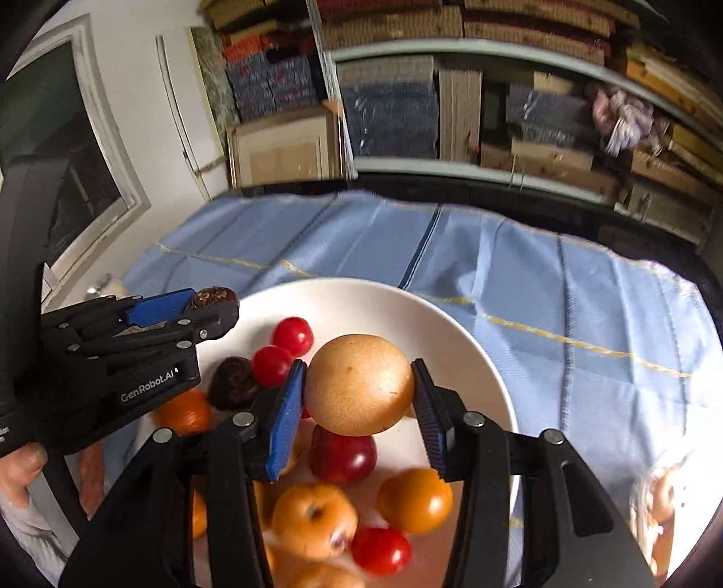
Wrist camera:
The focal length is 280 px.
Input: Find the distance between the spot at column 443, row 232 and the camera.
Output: About 30.4 centimetres from the camera.
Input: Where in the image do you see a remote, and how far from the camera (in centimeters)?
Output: I can't tell, because I don't see any remote.
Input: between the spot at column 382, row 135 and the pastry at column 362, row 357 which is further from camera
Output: I can't see the pastry here.
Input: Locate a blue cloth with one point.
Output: column 542, row 290
